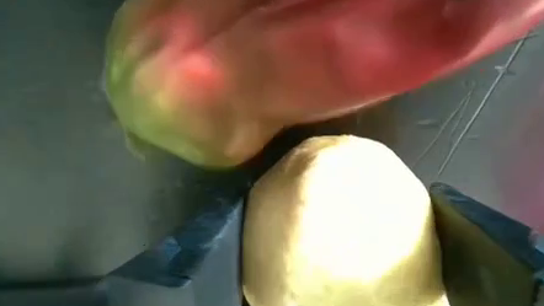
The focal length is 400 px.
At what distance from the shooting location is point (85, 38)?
95 millimetres

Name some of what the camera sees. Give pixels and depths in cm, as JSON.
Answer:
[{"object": "red chili pepper", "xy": [377, 11], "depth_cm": 5.7}, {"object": "pale garlic bulb", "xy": [339, 243], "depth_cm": 8.5}]

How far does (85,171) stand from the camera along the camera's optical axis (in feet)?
0.41

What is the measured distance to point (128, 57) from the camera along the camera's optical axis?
67 mm

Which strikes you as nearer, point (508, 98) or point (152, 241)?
point (508, 98)

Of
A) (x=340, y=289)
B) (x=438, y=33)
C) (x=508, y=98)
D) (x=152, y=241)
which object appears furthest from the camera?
(x=152, y=241)

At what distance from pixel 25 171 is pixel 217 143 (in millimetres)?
76

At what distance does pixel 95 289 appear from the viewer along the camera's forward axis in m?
0.04

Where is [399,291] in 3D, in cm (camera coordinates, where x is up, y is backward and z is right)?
(-3.0, -8.6, 2.8)

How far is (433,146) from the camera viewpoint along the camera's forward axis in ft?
0.40

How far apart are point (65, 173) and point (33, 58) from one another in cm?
3.9

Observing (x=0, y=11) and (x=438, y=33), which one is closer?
(x=438, y=33)

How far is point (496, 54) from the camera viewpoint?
0.330 feet

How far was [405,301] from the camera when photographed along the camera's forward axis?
8.7 cm

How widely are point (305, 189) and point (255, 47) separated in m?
0.04

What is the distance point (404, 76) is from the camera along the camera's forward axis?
2.58 inches

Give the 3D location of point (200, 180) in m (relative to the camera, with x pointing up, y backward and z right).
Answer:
(-0.008, -0.128, -0.022)

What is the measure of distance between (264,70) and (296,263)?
0.04 metres
